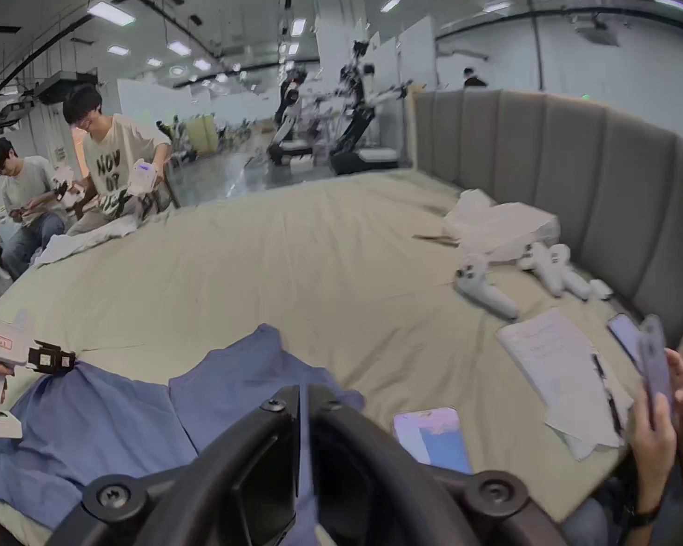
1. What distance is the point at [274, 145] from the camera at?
372.9 centimetres
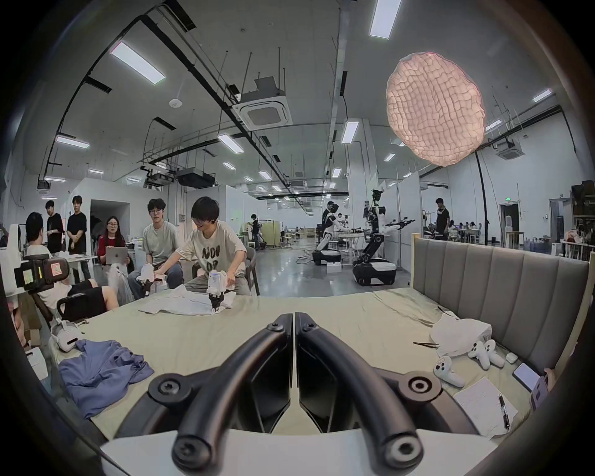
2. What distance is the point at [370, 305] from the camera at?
91.1 centimetres
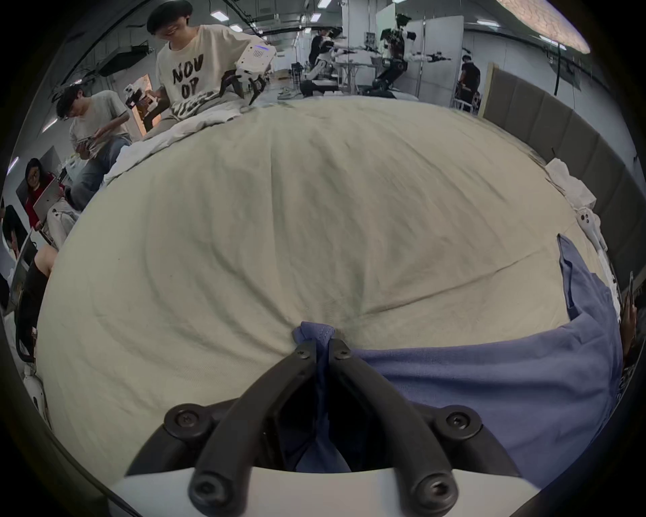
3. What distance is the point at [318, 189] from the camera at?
16.7 centimetres
